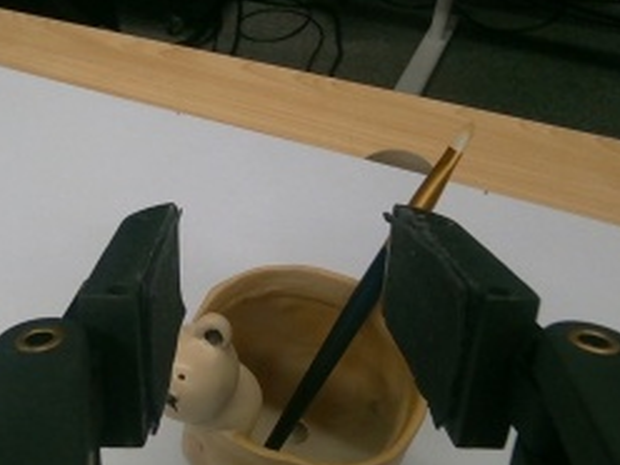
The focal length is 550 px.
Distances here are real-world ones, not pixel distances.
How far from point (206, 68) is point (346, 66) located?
4.142ft

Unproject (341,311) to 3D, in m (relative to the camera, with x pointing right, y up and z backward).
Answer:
(0.011, -0.028, -0.199)

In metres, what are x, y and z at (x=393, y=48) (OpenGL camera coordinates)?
(0.247, 0.556, -1.690)

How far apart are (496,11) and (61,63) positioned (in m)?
1.708

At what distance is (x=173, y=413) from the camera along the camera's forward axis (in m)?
0.140

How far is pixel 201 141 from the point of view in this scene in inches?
13.75

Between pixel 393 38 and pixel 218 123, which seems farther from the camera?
pixel 393 38

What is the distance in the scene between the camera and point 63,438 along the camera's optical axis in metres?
0.052

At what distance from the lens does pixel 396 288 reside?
10.2cm

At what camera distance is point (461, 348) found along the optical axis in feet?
0.258

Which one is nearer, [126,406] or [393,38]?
[126,406]

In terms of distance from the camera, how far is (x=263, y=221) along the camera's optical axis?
307mm

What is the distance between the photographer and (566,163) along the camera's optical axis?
0.372 metres

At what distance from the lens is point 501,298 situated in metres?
0.075

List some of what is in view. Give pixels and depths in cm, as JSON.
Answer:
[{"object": "dark brush", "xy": [351, 323], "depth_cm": 18.3}]

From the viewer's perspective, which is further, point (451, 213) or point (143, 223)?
point (451, 213)

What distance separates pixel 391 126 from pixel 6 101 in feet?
0.919

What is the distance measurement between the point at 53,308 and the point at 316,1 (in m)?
1.803
